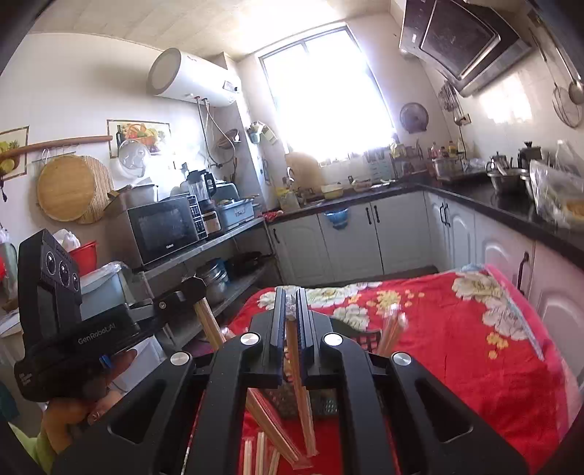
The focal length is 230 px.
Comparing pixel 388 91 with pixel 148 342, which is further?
pixel 388 91

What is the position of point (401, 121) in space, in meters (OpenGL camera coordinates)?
(1.044, 1.119, -1.704)

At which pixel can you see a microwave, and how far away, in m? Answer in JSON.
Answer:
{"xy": [164, 230], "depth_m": 0.967}

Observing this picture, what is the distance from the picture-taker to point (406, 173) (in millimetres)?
1726

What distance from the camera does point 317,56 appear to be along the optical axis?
1869 mm

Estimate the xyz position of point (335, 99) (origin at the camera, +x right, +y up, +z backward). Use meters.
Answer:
(0.469, 1.457, -1.956)

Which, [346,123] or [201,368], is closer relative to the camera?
[201,368]

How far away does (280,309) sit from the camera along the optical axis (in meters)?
0.107

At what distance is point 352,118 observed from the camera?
6.421ft

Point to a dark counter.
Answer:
(511, 205)

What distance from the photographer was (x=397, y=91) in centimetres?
163.3

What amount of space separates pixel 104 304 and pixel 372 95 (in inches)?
102.46

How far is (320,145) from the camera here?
2136mm

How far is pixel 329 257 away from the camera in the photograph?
176.1cm

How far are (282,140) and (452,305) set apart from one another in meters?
2.202

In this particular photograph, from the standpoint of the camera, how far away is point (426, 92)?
1.504m

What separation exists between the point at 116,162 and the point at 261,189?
1.332 meters

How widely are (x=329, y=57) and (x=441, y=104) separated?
4.248 feet

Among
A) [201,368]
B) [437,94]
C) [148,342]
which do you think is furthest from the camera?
[437,94]
